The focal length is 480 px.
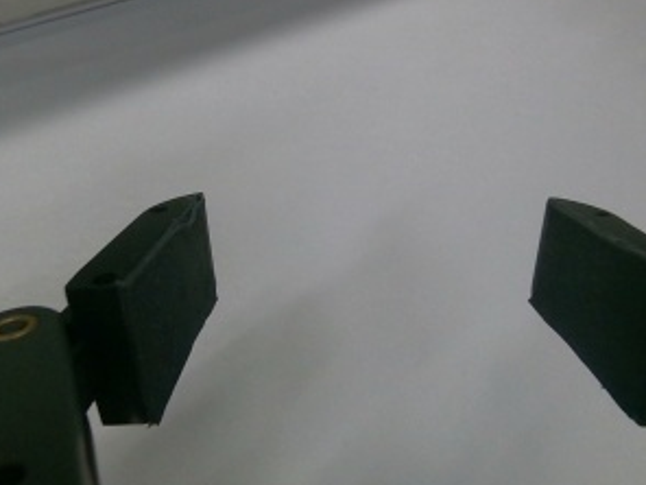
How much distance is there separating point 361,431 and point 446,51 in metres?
0.173

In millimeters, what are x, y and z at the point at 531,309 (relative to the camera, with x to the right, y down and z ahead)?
(71, 22, 157)

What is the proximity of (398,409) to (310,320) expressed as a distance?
36mm

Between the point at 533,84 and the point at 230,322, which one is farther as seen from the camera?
the point at 533,84

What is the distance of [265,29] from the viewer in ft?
0.674

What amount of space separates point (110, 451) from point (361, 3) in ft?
0.687

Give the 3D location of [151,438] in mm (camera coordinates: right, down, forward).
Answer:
(-43, 50, 122)

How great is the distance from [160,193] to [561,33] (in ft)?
0.707

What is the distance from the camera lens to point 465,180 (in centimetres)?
18.1

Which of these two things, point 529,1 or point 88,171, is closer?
point 88,171

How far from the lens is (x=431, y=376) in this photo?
141 mm

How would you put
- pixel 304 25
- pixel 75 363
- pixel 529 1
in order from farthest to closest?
pixel 529 1 > pixel 304 25 > pixel 75 363

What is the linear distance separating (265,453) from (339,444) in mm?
20

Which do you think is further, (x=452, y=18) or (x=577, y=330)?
(x=452, y=18)

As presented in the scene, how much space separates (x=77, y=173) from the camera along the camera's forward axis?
0.514 feet

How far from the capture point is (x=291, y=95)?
18.9 centimetres

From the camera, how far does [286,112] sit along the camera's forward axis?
0.184 m

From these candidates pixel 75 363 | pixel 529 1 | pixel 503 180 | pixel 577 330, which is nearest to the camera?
pixel 75 363

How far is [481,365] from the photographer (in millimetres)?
145

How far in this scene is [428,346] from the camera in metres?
0.146

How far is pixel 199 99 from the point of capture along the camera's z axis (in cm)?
18.0

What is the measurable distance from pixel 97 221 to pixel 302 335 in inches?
2.86

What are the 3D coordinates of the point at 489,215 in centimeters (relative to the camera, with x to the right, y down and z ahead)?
(6.3, -1.0, 17.5)
